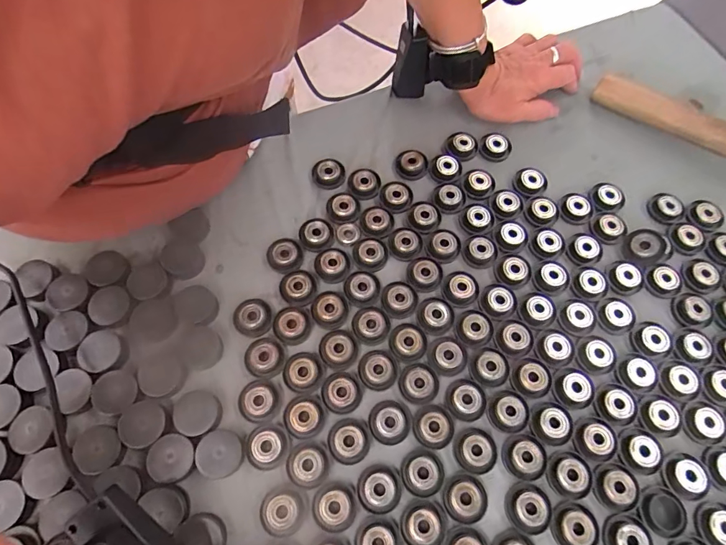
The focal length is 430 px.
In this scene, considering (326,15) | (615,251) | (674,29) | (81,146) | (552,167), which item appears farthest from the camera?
(674,29)

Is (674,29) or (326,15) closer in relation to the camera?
(326,15)

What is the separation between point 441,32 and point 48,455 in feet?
1.55

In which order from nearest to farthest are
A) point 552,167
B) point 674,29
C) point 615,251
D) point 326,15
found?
point 326,15, point 615,251, point 552,167, point 674,29

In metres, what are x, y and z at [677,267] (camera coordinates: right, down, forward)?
(0.288, -0.005, 0.393)

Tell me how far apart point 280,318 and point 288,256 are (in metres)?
0.06

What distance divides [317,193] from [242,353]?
6.62 inches

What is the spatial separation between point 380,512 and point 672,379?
10.09 inches

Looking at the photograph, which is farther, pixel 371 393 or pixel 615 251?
pixel 615 251

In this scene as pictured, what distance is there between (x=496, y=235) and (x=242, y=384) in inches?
10.21

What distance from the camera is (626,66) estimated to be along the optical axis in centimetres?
49.0

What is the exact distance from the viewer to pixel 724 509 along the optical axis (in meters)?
0.31

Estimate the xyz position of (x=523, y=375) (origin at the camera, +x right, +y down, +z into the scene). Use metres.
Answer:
(0.129, 0.083, 0.345)

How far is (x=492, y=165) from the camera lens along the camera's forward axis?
43.8cm

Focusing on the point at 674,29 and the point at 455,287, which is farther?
the point at 674,29

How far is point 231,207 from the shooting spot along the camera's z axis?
411 mm

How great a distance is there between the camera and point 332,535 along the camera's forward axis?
0.992ft

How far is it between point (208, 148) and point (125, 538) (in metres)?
0.26

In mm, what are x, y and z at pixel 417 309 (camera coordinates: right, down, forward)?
(47, 32, 369)

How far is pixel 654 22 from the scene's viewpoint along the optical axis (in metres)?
0.52

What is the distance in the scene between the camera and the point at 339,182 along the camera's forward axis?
0.42 m

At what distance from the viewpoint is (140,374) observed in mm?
335

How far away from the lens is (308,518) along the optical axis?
0.31 metres
